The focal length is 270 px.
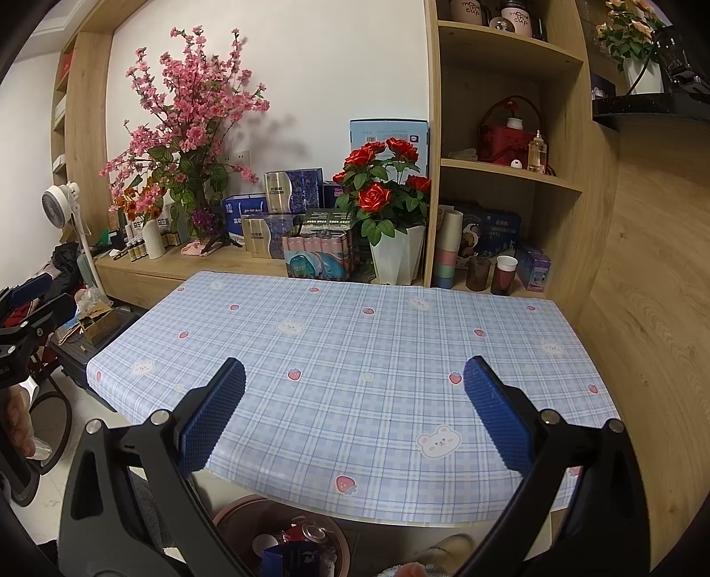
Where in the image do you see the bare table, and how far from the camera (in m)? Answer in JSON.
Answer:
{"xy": [376, 346], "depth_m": 0.550}

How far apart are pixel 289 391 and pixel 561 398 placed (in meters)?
0.513

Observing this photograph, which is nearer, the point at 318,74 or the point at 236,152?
the point at 318,74

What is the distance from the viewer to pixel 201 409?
73 mm

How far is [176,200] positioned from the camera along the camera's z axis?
1.067m

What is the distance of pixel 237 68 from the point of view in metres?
0.853

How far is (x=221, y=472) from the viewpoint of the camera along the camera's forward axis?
1.002ft

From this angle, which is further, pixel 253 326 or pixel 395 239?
pixel 395 239

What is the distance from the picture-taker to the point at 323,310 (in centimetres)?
66.9

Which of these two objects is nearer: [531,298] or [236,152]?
[531,298]

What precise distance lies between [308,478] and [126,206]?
4.621 ft

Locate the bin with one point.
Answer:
[284, 537]

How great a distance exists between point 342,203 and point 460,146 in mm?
507

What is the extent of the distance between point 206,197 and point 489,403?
1387 mm

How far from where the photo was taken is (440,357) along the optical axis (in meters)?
0.514

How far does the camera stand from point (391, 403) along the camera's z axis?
1.383 feet

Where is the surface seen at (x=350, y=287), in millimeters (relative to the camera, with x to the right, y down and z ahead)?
(-15, 8, 767)

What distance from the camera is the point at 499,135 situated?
2.206ft

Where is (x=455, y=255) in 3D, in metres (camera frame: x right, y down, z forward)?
(0.285, -0.083, 0.743)
